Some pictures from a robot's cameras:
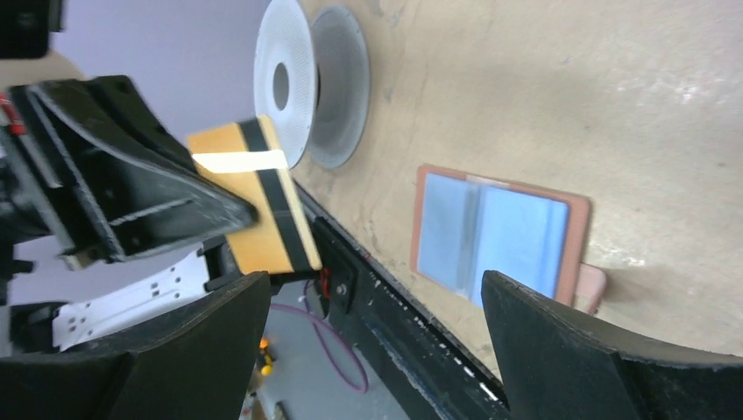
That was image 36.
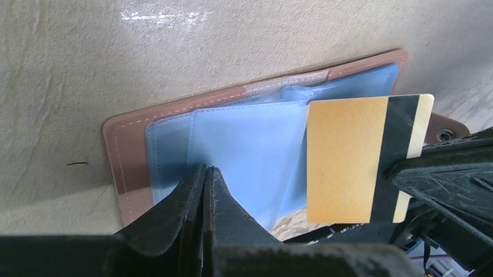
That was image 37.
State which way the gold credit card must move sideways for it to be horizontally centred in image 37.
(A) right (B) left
B
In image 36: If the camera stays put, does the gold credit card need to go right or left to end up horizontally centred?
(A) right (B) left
A
